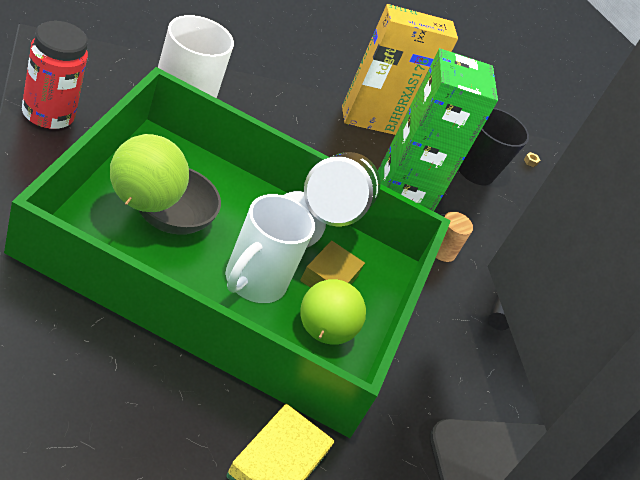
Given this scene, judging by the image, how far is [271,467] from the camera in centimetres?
87.0

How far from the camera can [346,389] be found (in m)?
0.91

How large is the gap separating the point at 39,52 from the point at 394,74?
46.5 centimetres

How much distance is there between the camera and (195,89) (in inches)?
44.90

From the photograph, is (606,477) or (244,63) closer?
(606,477)

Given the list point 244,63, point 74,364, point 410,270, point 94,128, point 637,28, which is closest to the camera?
point 74,364

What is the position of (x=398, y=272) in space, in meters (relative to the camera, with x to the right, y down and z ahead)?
(0.095, 0.039, 1.144)

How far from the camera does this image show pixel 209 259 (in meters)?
1.06

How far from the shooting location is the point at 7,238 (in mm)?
956

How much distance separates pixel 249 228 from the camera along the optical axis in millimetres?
984

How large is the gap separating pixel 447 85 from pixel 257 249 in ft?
0.98

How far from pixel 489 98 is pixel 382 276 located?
0.24 metres

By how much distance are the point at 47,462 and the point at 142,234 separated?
300mm

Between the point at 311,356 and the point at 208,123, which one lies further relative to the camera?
the point at 208,123

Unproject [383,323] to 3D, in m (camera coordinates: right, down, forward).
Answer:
(0.072, 0.095, 1.077)

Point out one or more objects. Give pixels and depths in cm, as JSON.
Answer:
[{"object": "box", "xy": [395, 67], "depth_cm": 126.1}]

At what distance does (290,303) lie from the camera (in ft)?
3.45

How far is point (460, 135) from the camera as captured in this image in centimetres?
112.8
